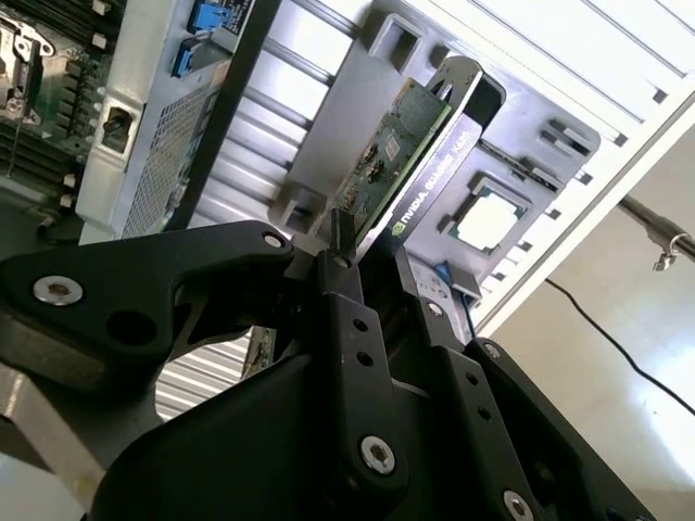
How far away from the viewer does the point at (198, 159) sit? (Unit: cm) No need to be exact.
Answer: about 35cm
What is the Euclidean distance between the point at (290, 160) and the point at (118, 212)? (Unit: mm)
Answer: about 177mm
